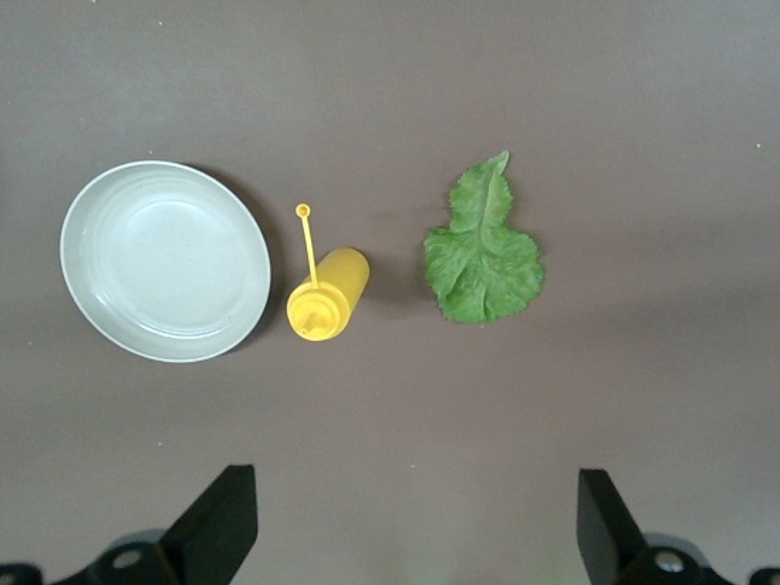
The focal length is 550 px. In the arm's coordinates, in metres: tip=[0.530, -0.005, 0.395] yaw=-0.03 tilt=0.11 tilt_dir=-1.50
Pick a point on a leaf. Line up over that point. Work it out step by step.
Leaf: pixel (485, 271)
Going straight down, the gripper lands at: (438, 255)
Offset right in the image ≈ 0.045 m
Offset up in the image ≈ -0.018 m
Image right, in the arm's axes = (cos(yaw), sin(yaw)) = (cos(-0.03), sin(-0.03)) = (1.000, -0.030)
Image up, in the arm's axes = (-sin(yaw), cos(yaw)) = (0.030, 1.000)
Move = offset right × image right + offset up × image up = 0.045 × (1.000, -0.030) + (-0.018) × (0.030, 1.000) = (0.044, -0.019) m
New position = tip + move = (0.530, -0.005) + (0.044, -0.019) = (0.574, -0.024) m
Distance to move = √(0.044² + (-0.019)²) = 0.048 m
Lined up before the move (within 0.02 m)? 0.048 ≥ 0.02, so no
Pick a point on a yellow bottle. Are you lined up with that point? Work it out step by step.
Yellow bottle: pixel (323, 301)
Going straight down, the gripper lands at: (438, 255)
Offset right in the image ≈ -0.084 m
Offset up in the image ≈ -0.011 m
Image right, in the arm's axes = (cos(yaw), sin(yaw)) = (cos(-0.03), sin(-0.03)) = (1.000, -0.030)
Image up, in the arm's axes = (-sin(yaw), cos(yaw)) = (0.030, 1.000)
Move = offset right × image right + offset up × image up = -0.084 × (1.000, -0.030) + (-0.011) × (0.030, 1.000) = (-0.084, -0.008) m
New position = tip + move = (0.530, -0.005) + (-0.084, -0.008) = (0.446, -0.013) m
Distance to move = √((-0.084)² + (-0.008)²) = 0.084 m
Lined up (within 0.02 m)? 0.084 ≥ 0.02, so no
